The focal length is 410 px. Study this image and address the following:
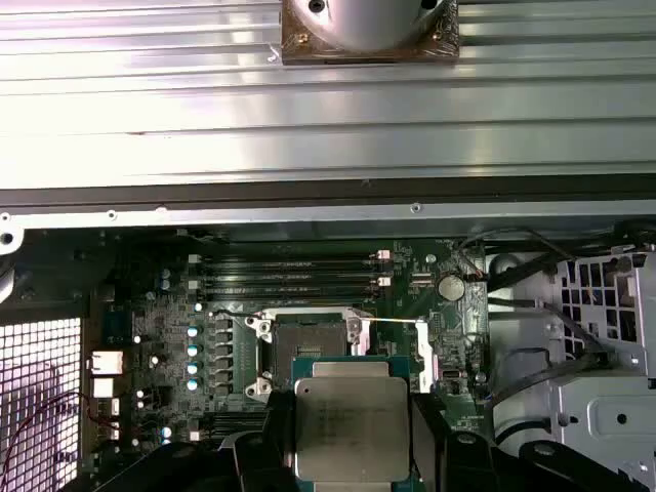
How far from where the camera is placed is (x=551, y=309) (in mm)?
327

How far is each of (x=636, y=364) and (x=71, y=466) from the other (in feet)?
1.240

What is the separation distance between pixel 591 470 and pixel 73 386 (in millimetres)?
309

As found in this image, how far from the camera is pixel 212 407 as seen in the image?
32.0cm

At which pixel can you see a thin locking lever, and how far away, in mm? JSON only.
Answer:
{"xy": [395, 321], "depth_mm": 322}

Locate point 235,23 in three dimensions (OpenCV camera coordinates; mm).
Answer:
(-88, -215, 378)

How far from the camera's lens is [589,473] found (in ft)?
0.290

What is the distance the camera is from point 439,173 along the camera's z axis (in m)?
0.357

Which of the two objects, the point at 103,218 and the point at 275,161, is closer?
the point at 103,218

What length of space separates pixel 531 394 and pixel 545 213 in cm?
21.2

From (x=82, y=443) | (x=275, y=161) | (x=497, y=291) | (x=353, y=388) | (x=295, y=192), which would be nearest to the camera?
(x=353, y=388)

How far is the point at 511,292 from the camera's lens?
1.118 feet

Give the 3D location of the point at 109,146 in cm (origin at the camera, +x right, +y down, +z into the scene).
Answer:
(-20.2, -9.7, 37.0)

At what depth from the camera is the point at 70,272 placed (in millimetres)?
247

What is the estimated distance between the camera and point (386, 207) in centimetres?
18.1

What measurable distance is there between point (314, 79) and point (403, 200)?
23.7 centimetres

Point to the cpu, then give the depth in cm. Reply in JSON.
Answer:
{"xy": [352, 428], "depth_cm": 14.9}

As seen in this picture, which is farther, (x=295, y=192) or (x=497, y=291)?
(x=497, y=291)

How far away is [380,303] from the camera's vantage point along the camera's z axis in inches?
12.79
